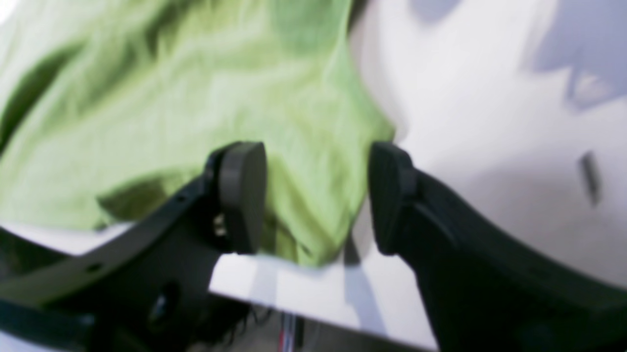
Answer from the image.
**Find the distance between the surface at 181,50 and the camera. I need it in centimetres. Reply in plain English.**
The surface at 181,50 sits about 23.0cm away.

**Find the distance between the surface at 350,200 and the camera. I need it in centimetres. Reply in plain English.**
The surface at 350,200 sits about 18.5cm away.

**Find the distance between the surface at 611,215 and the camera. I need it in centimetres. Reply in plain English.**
The surface at 611,215 sits about 14.7cm away.

